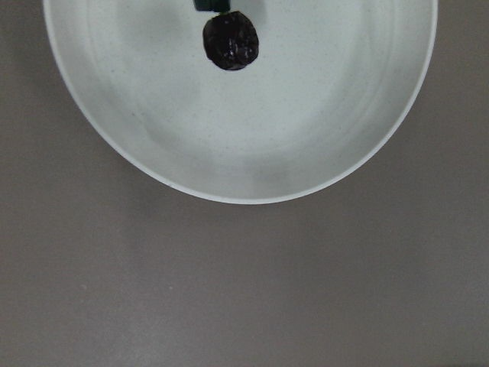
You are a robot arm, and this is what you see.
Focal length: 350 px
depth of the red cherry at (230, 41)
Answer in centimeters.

That's 16.0 centimetres.

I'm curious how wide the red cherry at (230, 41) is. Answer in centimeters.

2.5 centimetres or so.

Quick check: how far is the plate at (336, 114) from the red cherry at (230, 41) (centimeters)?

Approximately 8.1 centimetres.

